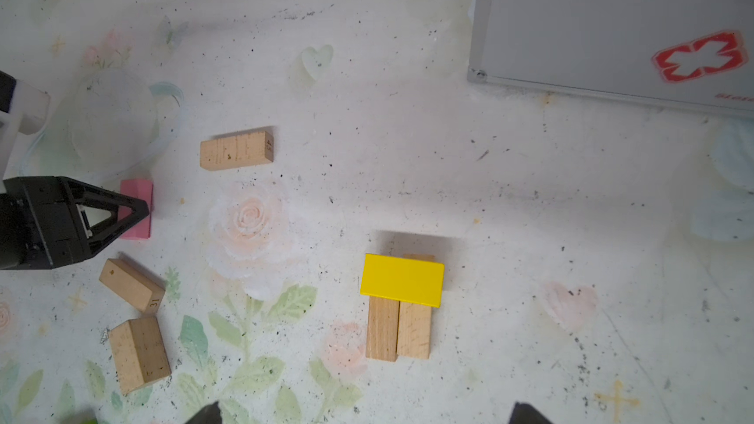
Prompt: Measured only along the gripper's pointing direction, how far away from the fingertips is the silver case seen at (613, 43)? No need to be exact. Answer in a sentence.
Response: In the pointing direction, the distance still to close between the jaws and the silver case seen at (613, 43) is 14 centimeters.

Prompt: how far to strafe and how far to raise or lower to aim at the red cross-shaped sign seen at (700, 57)
No need to be exact. Answer in a sentence.
Response: Pointing the fingers straight at the red cross-shaped sign seen at (700, 57) calls for a shift of 19 centimeters to the right and 10 centimeters up.

Prompt: What's the sideways correction so the jaws line up with the silver case seen at (613, 43)? No need to be exact. Answer in a sentence.
Response: To be in line with the silver case seen at (613, 43), the fingertips should slide 15 centimeters to the right.

